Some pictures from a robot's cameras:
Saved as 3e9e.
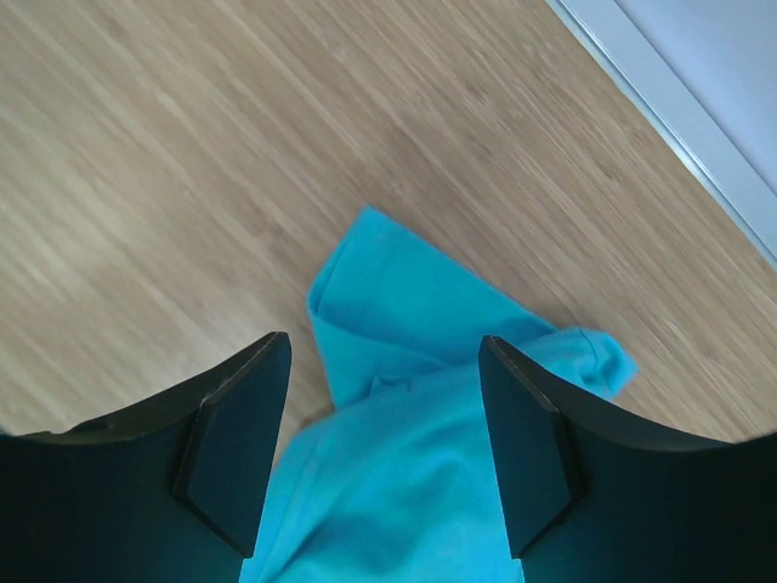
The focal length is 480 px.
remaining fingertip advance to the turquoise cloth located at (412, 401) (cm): 1
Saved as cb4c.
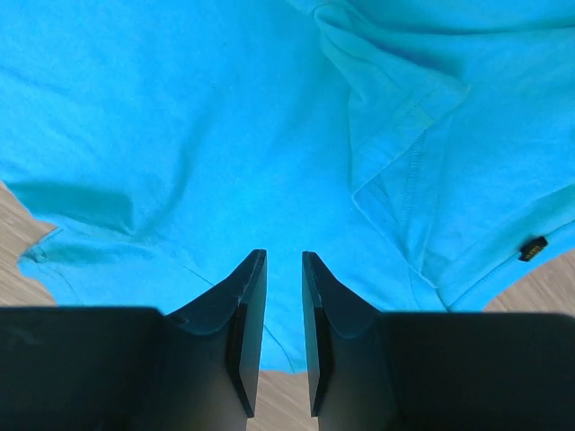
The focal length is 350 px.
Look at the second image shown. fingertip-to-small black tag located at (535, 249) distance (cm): 18
